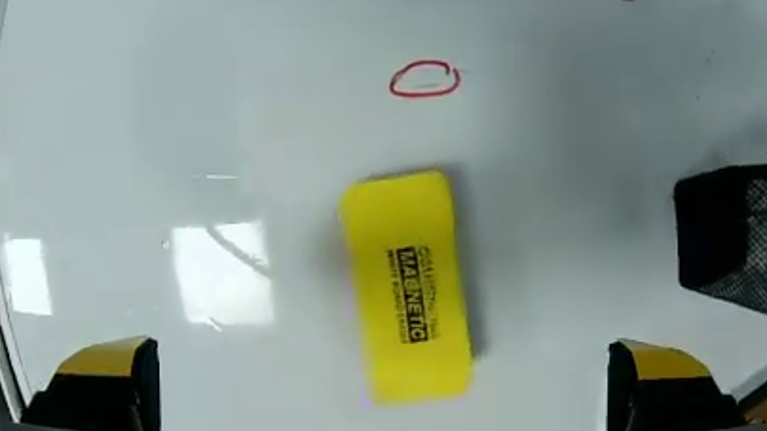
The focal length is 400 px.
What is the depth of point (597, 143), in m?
0.20
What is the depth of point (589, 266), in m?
0.20
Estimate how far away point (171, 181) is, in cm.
20.4
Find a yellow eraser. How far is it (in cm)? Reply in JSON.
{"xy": [397, 221], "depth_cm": 17.6}
